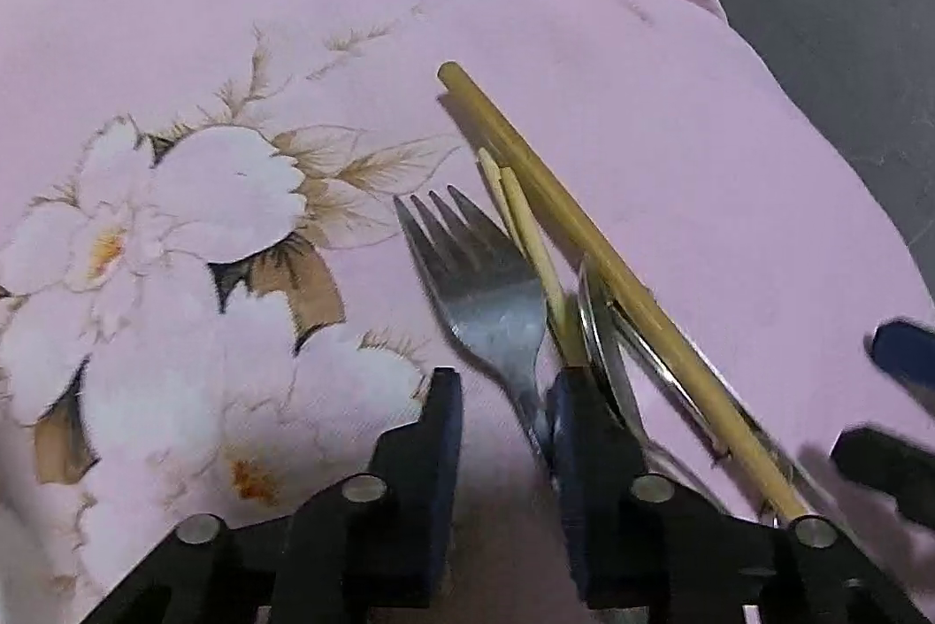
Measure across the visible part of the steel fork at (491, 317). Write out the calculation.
Real size ≈ 2.6 cm
Opposite edges: (455, 339), (541, 288)
Apparent size = √((541 − 455)² + (339 − 288)²) = 100 px
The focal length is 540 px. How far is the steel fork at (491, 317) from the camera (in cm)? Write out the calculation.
Depth = focal length × real size / apparent size = 540 × 2.6 / 100 = 14.0 cm
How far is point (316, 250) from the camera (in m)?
0.138
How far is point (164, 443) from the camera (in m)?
0.097
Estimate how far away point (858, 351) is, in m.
0.153
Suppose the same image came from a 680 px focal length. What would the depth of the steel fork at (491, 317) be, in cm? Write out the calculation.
Depth = focal length × real size / apparent size = 680 × 2.6 / 100 = 17.7 cm
